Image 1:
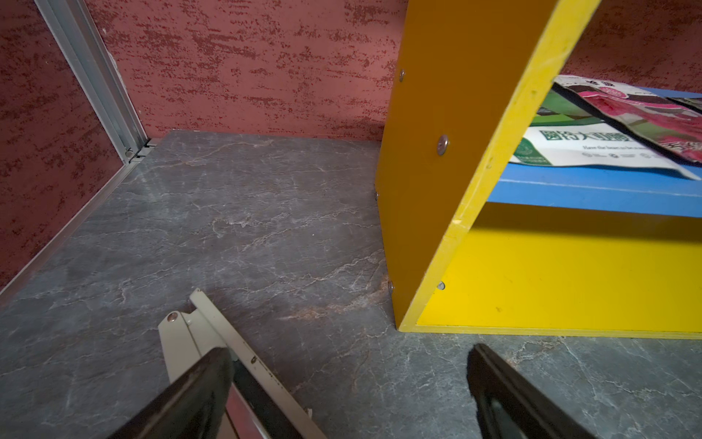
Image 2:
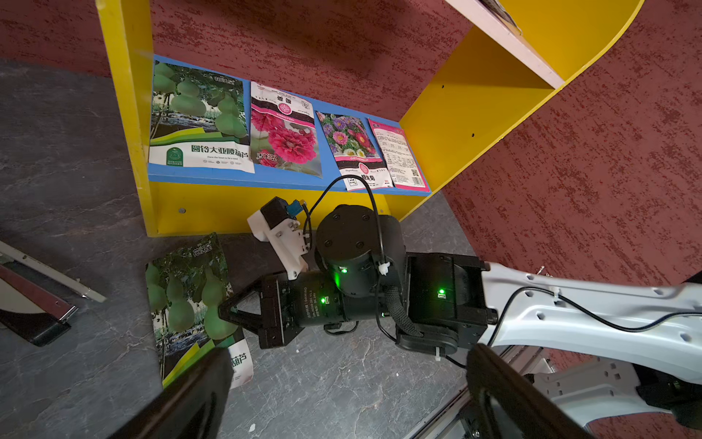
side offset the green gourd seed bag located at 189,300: left by 9 inches
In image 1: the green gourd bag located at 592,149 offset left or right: right by 5 inches
